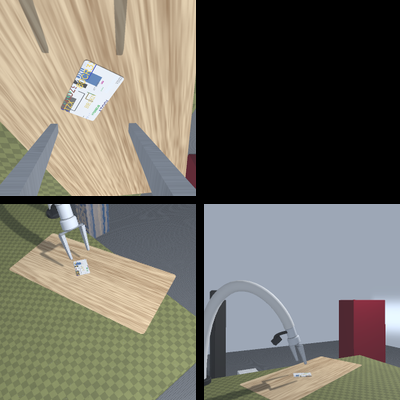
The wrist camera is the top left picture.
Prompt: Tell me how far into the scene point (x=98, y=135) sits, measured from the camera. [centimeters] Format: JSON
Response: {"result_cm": 26.1}

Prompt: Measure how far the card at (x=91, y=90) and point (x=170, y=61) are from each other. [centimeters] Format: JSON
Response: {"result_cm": 10.0}

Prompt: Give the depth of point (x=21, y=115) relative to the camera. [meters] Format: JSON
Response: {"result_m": 0.231}

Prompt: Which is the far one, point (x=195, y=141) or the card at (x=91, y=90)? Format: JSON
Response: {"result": "point (x=195, y=141)"}

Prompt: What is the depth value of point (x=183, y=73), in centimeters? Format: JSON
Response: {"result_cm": 19.0}

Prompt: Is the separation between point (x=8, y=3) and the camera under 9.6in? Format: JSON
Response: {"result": true}

